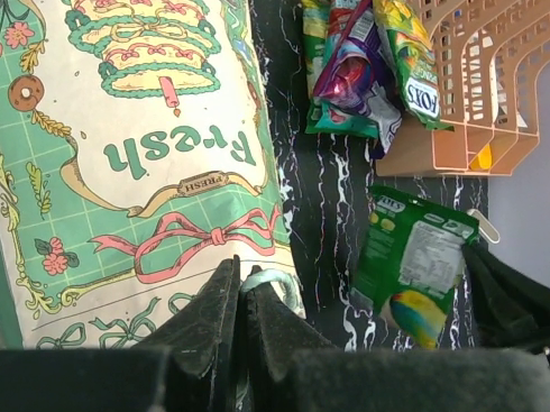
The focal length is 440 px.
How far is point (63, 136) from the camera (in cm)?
22.5
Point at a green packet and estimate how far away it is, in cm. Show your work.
Position in the image: (409, 272)
Opposite edges: (362, 250), (457, 285)
Size in the image = √((457 - 362)² + (285 - 250)²) = 101 px
Physical size ≈ 11.4 cm
Depth = focal length · physical size / size in the image = 440 · 11.4 / 101 = 49.7 cm
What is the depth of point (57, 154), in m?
0.223
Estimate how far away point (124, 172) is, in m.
0.223
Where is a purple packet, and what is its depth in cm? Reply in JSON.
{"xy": [357, 81], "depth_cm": 47.2}
